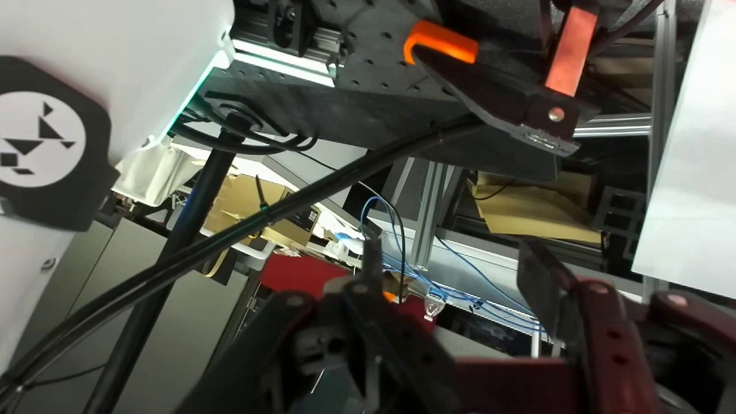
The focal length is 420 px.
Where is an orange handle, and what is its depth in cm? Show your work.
Position in the image: (443, 42)
Edges: (404, 42), (476, 41)
Span in the image = sqrt((476 - 404)**2 + (42 - 41)**2) = 72 px
True span ~ 3.7 cm
Distance from the camera = focal length * true span / span in the image = 420 * 3.7 / 72 = 21.6 cm
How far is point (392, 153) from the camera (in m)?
0.234
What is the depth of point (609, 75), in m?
1.224
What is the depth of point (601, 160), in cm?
147.1
